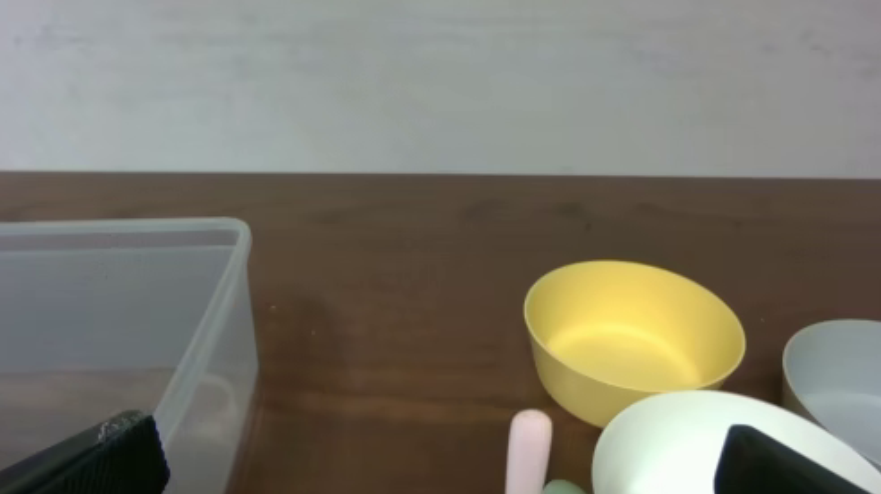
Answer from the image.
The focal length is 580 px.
(1) Which direction, right or left, would a camera pan that heads away from the yellow cup?
[A] left
[B] right
Solution: [A]
(2) Someone who gets it wrong says the yellow cup is on which side of the gripper in the camera view, right or left?
[A] right
[B] left
Solution: [B]
